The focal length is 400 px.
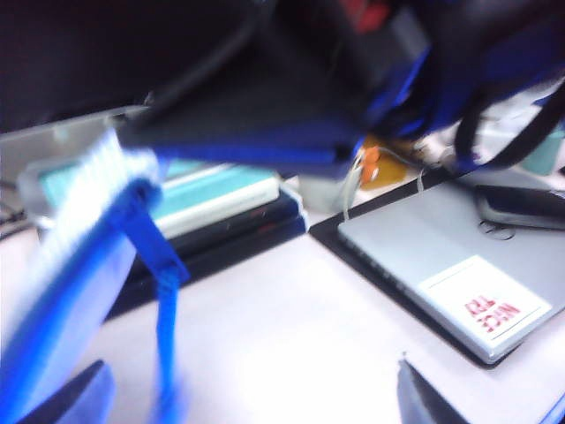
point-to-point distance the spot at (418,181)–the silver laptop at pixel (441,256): 8 inches
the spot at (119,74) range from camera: 16 inches
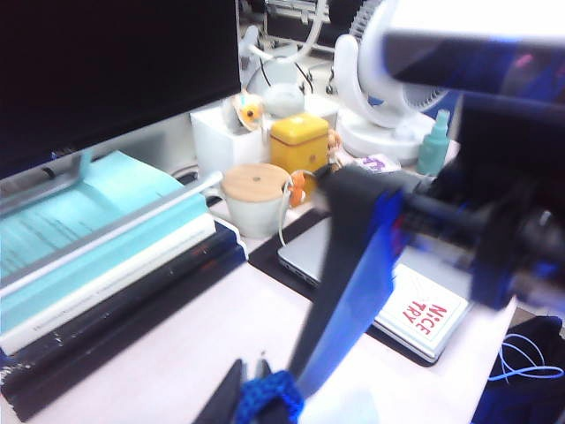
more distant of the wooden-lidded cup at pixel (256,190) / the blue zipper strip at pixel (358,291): the wooden-lidded cup
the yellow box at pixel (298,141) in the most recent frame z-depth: 24 inches
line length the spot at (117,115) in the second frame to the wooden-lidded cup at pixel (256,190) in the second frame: 8 inches
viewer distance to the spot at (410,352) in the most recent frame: 17 inches
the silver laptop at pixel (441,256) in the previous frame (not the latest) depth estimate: 18 inches
